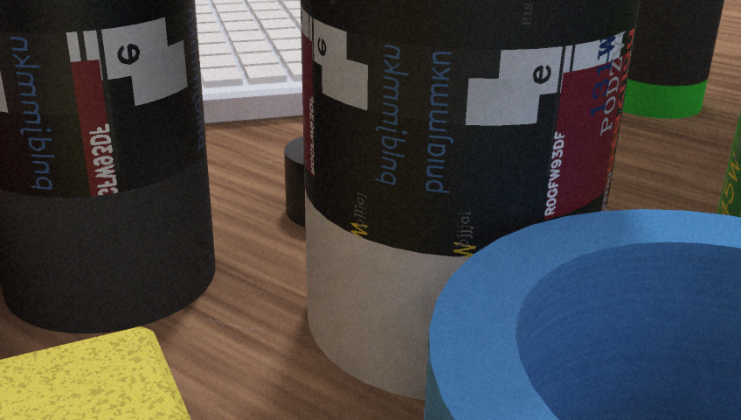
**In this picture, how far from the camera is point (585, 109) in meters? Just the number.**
0.173

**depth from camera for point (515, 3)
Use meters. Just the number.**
0.156

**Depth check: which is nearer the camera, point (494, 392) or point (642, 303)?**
point (494, 392)

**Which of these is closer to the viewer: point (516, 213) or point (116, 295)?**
point (516, 213)

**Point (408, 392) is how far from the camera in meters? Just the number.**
0.200

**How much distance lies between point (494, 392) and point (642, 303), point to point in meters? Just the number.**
0.063

